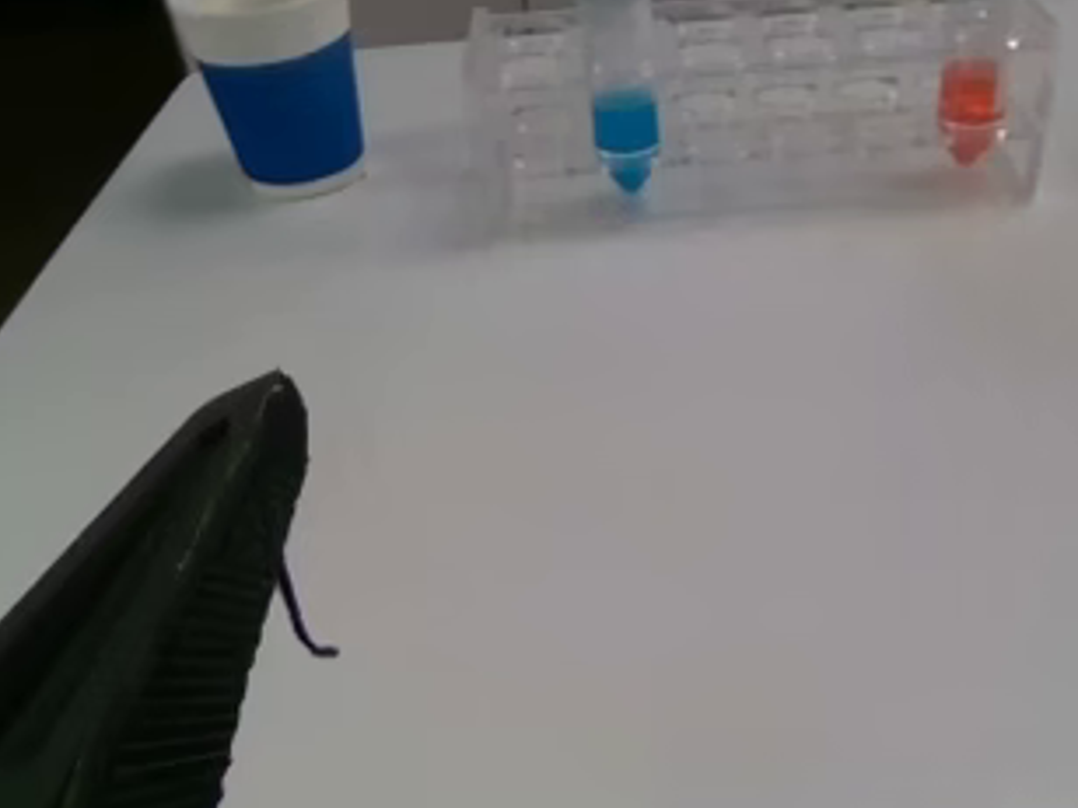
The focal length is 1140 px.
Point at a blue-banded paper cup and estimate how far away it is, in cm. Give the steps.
Location: (257, 8)
Edge pixels: (209, 85), (352, 70)
Apparent size = √((352 - 209)² + (85 - 70)²) = 144 px
Actual size ≈ 6.2 cm
Distance from the camera = focal length × actual size / apparent size = 1140 × 6.2 / 144 = 49.1 cm
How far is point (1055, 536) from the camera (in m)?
0.331
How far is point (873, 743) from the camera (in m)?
0.283
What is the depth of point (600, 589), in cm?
33.0
